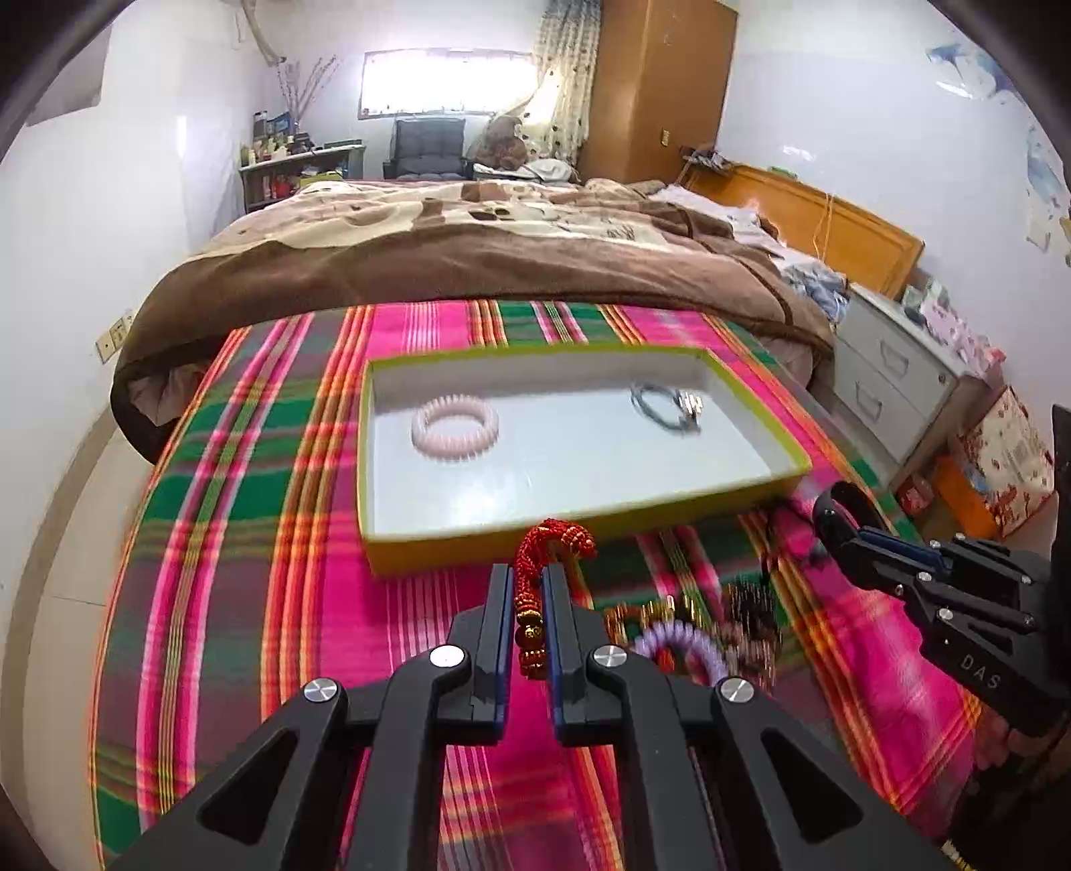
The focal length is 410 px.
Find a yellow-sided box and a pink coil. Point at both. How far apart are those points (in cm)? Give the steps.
Yellow-sided box: pixel (578, 451), depth ≈ 26.2 cm
Pink coil: pixel (440, 445), depth ≈ 24.7 cm
Gap in the image plane ≈ 8.5 cm
Depth gap = 26.2 − 24.7 = 1.5 cm
Straight-line distance = √(gap in the image plane² + depth gap²) = √(8.5² + 1.5²) = 8.6 cm
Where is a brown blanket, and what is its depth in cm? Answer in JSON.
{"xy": [340, 243], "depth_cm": 65.7}
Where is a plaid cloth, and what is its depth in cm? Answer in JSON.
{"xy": [247, 591], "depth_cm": 16.4}
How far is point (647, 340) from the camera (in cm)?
39.5
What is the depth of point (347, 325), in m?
0.355
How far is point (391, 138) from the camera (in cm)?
192.8
